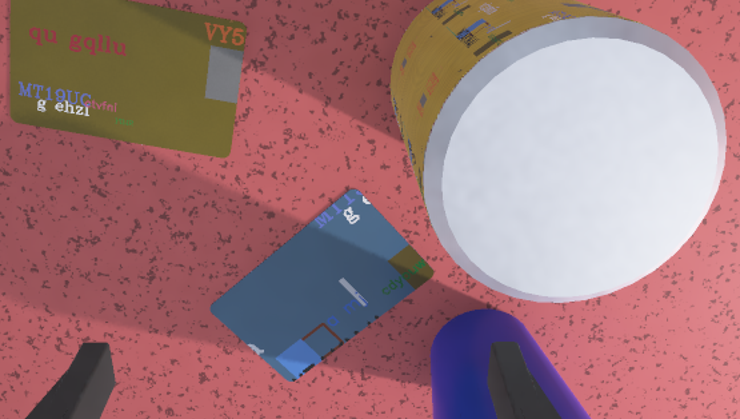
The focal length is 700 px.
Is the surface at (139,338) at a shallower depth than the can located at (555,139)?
Nope.
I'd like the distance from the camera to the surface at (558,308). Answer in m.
0.313 metres.
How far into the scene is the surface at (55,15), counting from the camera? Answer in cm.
25.3 centimetres.
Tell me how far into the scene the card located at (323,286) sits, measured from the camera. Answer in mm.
302 millimetres.
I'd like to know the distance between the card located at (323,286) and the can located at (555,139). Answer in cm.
15.8 centimetres.
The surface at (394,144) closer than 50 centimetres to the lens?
Yep.
